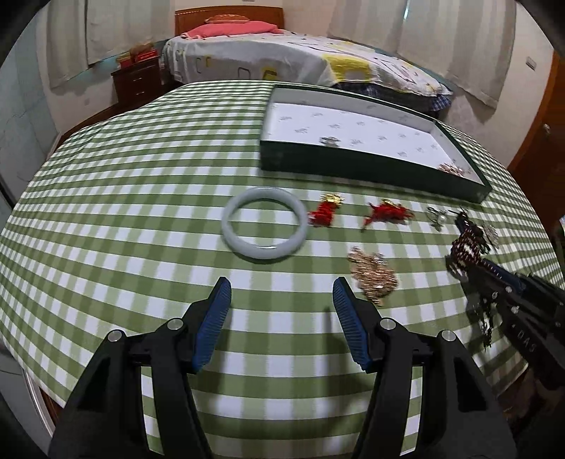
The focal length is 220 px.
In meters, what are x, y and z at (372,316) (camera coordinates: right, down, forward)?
(0.038, 0.037, 0.082)

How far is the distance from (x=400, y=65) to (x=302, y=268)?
1476 millimetres

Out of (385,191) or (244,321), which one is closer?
(244,321)

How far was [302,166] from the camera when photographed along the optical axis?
21.1 cm

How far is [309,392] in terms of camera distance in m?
0.102

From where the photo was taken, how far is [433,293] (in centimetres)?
14.5

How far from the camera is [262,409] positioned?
0.094 meters

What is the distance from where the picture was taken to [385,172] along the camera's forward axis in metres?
0.208

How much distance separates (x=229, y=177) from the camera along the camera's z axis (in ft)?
0.686

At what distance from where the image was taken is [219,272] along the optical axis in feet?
0.483

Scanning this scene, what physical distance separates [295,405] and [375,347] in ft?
0.238

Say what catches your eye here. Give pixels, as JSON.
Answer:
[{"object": "pale jade bangle", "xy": [264, 233]}]

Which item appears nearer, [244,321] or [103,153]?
[244,321]

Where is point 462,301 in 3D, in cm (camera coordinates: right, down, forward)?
(16.4, 6.7, 13.9)

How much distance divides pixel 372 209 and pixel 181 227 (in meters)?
0.172

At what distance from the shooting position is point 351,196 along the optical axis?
0.205 metres

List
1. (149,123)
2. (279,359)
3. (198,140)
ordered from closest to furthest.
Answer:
(279,359)
(198,140)
(149,123)

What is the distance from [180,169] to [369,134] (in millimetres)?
268
